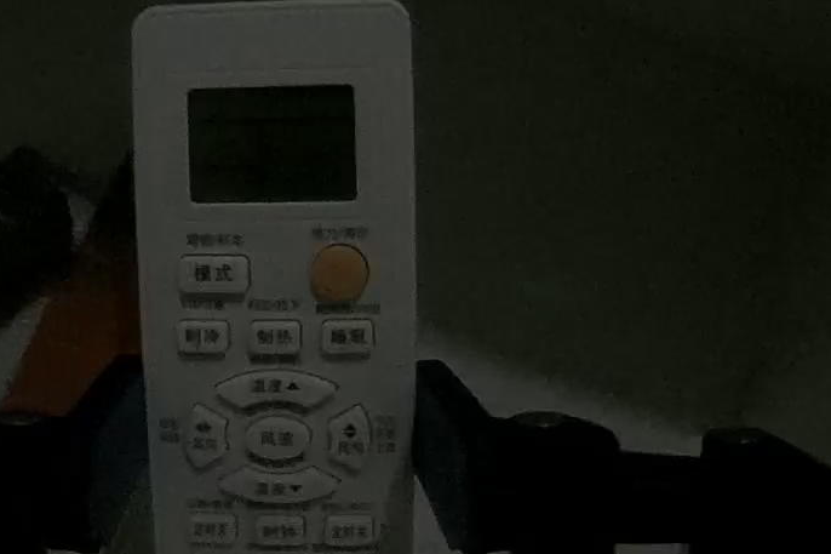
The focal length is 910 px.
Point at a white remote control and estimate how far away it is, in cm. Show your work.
Location: (270, 199)
Endpoints: (140, 317), (415, 309)
Size in pixels = √((415 - 140)² + (317 - 309)²) = 275 px
True size ≈ 3.8 cm
Depth = focal length · true size / size in pixels = 910 · 3.8 / 275 = 12.6 cm
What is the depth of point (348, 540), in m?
0.125
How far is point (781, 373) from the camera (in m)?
0.202
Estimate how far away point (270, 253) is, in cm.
12.2
